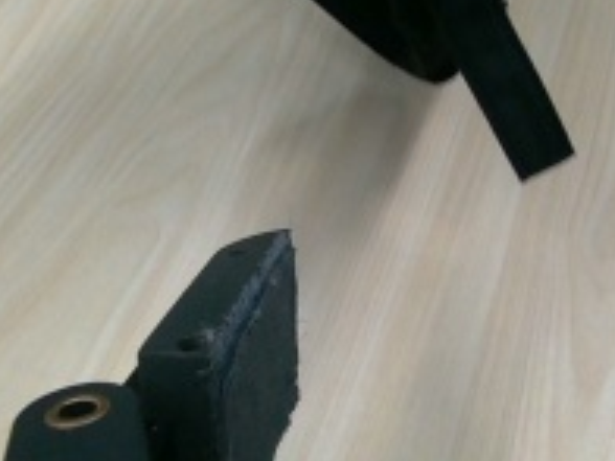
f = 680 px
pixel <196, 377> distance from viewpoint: 73mm
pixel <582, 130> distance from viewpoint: 262mm
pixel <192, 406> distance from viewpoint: 74mm
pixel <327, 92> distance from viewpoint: 293mm
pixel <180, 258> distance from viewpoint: 256mm
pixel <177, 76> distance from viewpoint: 310mm
